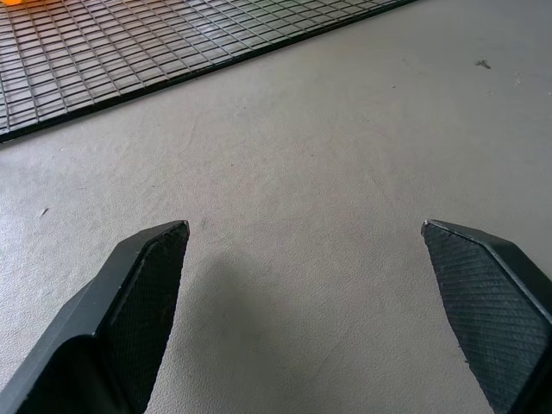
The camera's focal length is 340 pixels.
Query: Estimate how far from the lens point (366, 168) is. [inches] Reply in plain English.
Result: Looking through the camera, point (366, 168) is about 5.4 in away.
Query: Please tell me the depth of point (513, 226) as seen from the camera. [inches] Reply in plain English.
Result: From where the picture was taken, point (513, 226) is about 4.6 in away.
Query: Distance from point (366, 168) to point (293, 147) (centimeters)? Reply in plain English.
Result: The estimated distance from point (366, 168) to point (293, 147) is 3.2 cm.
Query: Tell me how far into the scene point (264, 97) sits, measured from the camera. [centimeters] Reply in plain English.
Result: The camera sees point (264, 97) at a depth of 16.9 cm.
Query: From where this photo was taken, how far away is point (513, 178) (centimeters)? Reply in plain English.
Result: The depth of point (513, 178) is 13.1 cm.
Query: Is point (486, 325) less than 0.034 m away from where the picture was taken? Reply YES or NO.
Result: NO
